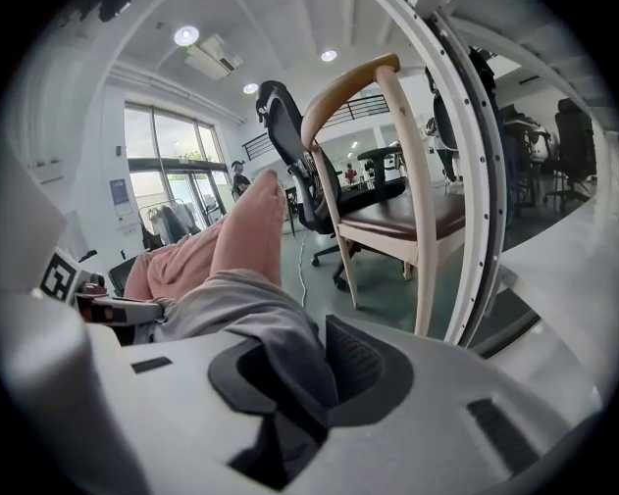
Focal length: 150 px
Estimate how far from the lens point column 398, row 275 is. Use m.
0.78
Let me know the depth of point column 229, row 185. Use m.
4.82
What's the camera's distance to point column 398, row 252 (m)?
0.26
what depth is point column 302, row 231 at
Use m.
2.41
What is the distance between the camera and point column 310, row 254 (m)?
1.41
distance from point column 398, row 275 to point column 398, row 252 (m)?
0.65
